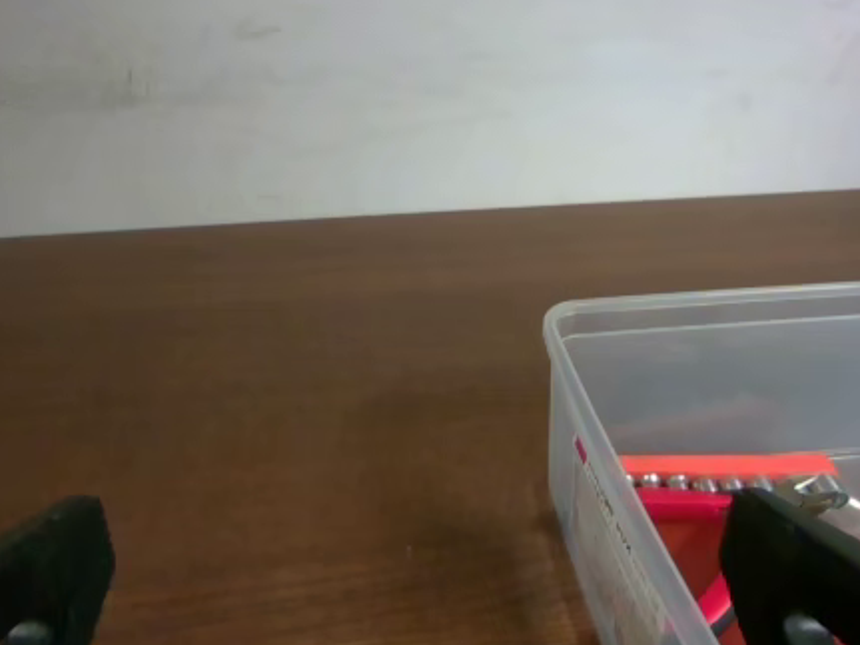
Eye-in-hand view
Tell the distance of the fingers tips to the container seen at 851,366. Use centimeters. 31.1cm
